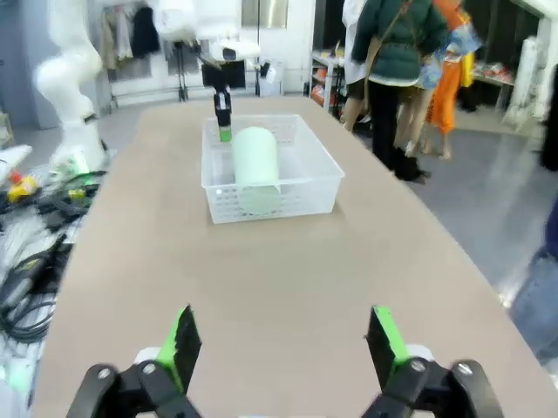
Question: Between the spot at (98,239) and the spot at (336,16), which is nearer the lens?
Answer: spot at (98,239)

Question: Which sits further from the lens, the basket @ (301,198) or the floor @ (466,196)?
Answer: floor

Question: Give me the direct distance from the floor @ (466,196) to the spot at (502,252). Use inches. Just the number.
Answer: 25.8

